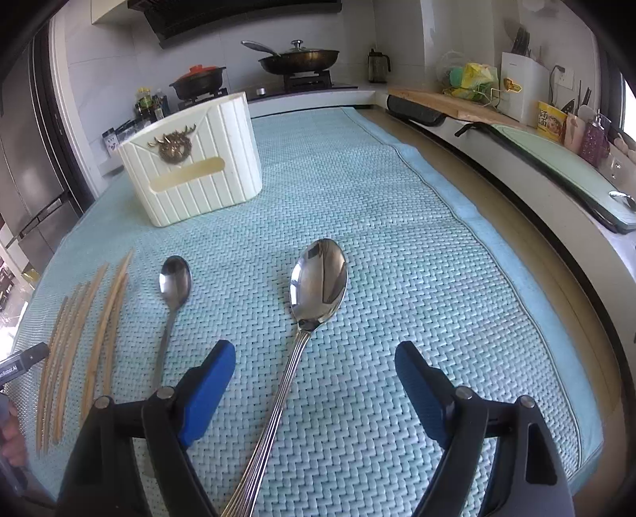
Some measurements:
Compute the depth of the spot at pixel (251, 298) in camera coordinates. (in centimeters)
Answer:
18.1 centimeters
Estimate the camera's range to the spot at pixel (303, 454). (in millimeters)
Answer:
105 millimeters
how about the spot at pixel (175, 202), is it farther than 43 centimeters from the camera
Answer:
no
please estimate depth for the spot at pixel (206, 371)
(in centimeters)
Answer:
7.7 centimeters
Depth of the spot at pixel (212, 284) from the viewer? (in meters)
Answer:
0.195 meters
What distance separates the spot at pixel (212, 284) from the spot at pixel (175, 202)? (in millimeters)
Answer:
136 millimeters
